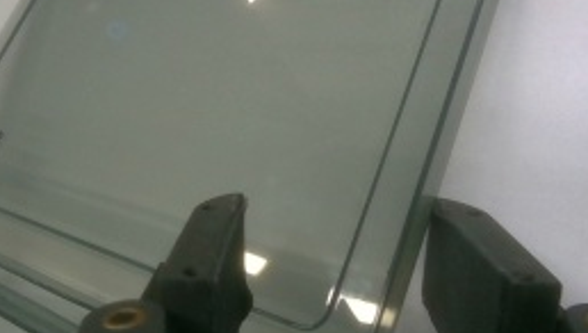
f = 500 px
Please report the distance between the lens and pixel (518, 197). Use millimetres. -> 108
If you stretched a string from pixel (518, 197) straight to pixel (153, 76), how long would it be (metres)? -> 0.125
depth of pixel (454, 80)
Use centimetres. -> 12.1
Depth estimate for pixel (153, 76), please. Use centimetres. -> 17.6
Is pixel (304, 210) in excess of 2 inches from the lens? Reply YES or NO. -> YES
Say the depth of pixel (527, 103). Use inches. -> 4.5
